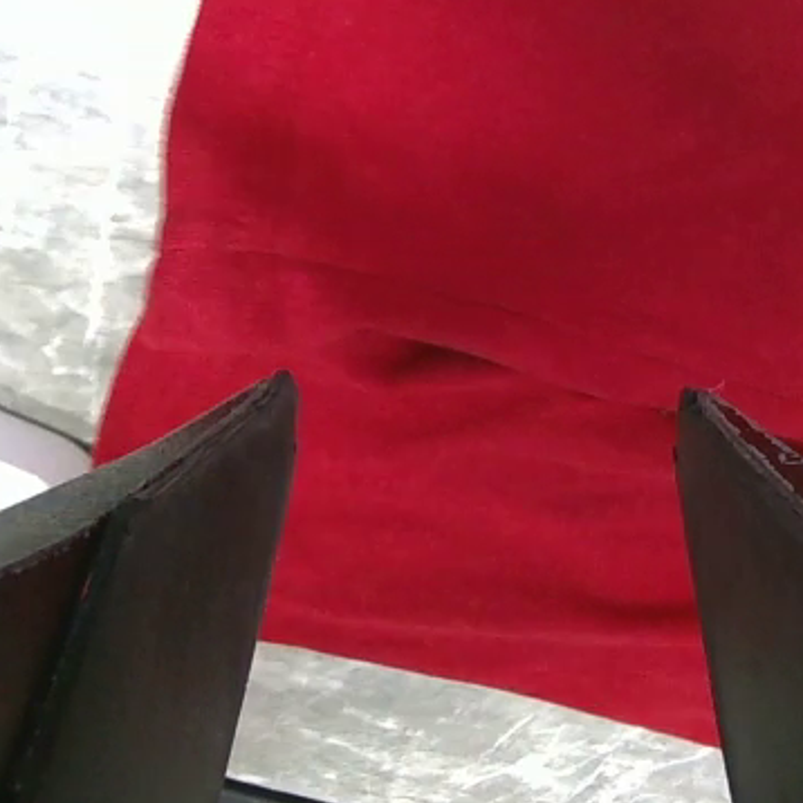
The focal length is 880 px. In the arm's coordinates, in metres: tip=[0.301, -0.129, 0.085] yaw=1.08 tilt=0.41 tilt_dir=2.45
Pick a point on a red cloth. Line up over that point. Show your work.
Red cloth: pixel (539, 153)
Going straight down, the gripper lands at: (472, 238)
Offset right in the image ≈ 0.016 m
Offset up in the image ≈ 0.020 m
Image right, in the arm's axes = (cos(yaw), sin(yaw)) = (cos(1.08), sin(1.08)) = (0.471, 0.882)
Image up, in the arm's axes = (-sin(yaw), cos(yaw)) = (-0.882, 0.471)
Move = offset right * image right + offset up * image up = 0.016 * (0.471, 0.882) + 0.020 * (-0.882, 0.471) = (-0.010, 0.024) m
Goal = tip + move = (0.301, -0.129) + (-0.010, 0.024) = (0.291, -0.105) m
Distance to move = sqrt((-0.010)^2 + 0.024^2) = 0.026 m
Lined up already (within 0.02 m)? 0.026 >= 0.02, so no
